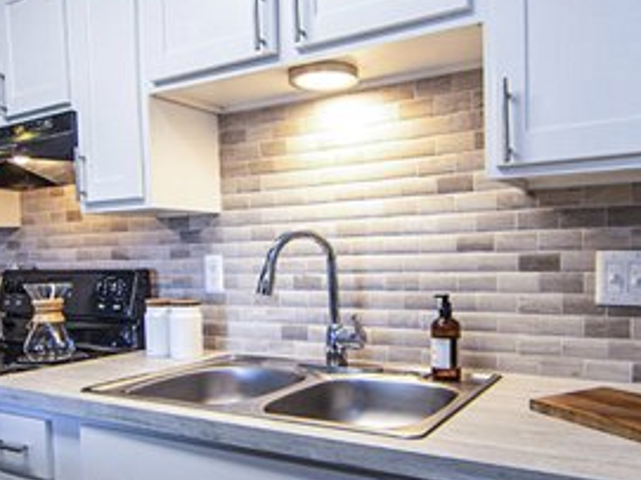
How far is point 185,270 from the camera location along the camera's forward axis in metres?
2.07

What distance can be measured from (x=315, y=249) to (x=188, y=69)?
0.60 m

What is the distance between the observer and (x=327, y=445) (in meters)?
1.00

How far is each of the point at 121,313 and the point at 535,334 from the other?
137 centimetres

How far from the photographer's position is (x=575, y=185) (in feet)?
4.50

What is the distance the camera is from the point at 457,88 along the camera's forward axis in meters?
1.55

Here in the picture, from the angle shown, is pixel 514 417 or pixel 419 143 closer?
pixel 514 417

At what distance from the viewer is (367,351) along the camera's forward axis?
1.67 m

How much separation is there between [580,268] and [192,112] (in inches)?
47.0

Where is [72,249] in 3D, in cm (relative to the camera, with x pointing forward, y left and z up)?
(241, 97, -5)

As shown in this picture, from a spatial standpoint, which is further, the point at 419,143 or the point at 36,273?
the point at 36,273

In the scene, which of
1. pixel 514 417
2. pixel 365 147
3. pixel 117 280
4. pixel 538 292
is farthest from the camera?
pixel 117 280

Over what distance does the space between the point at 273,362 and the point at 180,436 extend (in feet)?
1.81

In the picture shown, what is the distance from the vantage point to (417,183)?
1.62 metres

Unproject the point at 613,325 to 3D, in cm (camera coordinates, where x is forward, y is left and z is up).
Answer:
(135, -67, -20)

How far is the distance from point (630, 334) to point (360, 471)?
74cm

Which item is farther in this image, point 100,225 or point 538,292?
point 100,225

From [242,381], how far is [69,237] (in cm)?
113

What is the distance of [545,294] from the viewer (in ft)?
4.70

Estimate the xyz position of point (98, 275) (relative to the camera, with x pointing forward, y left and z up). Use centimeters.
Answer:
(220, 79, -14)

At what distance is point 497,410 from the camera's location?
45.0 inches

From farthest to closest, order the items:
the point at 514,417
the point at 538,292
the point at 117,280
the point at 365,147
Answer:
the point at 117,280, the point at 365,147, the point at 538,292, the point at 514,417

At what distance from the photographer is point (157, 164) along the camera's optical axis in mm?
1759
